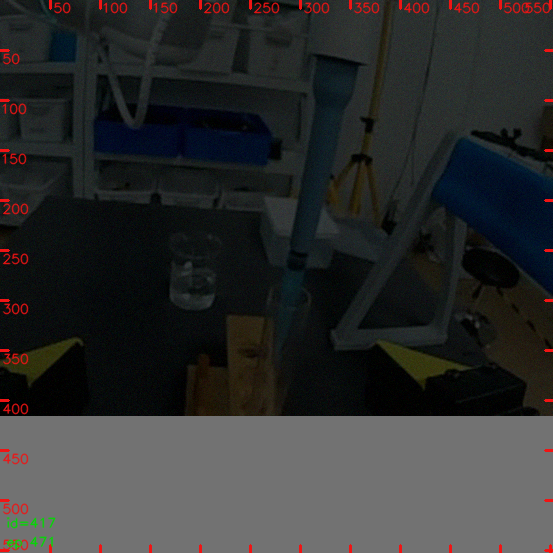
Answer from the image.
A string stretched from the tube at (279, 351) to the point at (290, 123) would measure 2328 millimetres.
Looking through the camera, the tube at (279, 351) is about 187 millimetres away.
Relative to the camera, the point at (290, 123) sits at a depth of 2436 millimetres.
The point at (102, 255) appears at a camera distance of 556 millimetres.
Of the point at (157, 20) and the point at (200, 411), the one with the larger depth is the point at (157, 20).
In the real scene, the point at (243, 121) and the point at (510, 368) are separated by 1962 millimetres, point to point.
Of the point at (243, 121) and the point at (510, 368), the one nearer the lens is the point at (510, 368).
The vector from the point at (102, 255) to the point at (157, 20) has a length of 364 millimetres.
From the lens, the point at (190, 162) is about 1854 millimetres away.
